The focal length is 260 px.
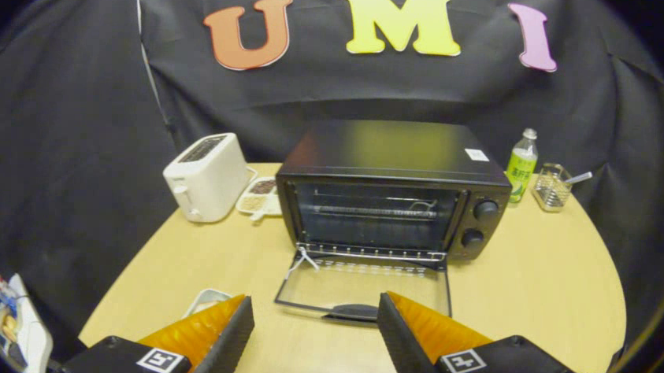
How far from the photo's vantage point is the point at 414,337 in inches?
3.40

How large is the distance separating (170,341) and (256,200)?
52.2 cm

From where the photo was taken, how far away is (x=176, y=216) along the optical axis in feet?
1.940

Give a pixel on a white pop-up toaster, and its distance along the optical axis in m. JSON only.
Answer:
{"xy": [205, 177], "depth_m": 0.494}

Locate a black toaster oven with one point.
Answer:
(392, 188)

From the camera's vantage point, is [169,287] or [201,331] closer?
[201,331]

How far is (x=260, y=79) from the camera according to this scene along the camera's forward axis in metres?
0.730

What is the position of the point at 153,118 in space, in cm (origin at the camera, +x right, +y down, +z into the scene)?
(-66.6, -31.5, 78.0)

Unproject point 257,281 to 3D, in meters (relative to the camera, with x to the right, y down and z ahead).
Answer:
(-0.126, 0.184, 0.400)

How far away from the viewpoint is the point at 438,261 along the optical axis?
0.375 meters

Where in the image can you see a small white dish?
(205, 300)

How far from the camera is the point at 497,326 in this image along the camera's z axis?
264 mm

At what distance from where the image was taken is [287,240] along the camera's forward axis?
1.602 ft

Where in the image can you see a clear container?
[552, 186]

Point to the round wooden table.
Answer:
[542, 282]

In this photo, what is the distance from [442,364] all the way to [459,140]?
410 mm

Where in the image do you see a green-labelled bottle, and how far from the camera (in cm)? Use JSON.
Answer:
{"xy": [522, 166], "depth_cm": 43.8}

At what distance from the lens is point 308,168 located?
1.157ft

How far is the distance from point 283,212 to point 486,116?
26.97 inches

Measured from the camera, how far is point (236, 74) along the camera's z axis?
0.728m

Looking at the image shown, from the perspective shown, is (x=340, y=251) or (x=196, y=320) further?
(x=340, y=251)

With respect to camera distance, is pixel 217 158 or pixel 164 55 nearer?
pixel 217 158

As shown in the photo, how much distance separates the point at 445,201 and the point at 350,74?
0.531 metres
